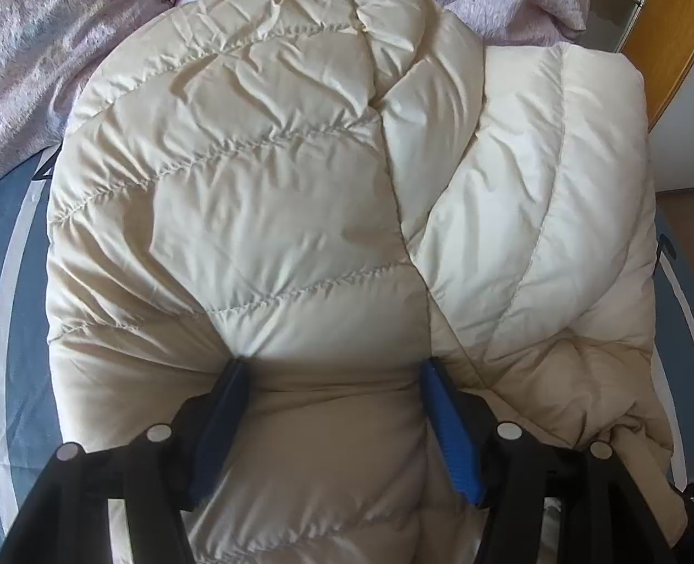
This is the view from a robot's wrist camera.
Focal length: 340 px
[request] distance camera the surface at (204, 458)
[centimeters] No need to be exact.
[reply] 7cm.
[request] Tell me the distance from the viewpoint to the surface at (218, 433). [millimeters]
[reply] 77mm.
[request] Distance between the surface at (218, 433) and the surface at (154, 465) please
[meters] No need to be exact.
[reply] 0.02m.
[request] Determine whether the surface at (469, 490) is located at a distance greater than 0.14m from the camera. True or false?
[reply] False.
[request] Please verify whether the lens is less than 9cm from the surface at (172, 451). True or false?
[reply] True.
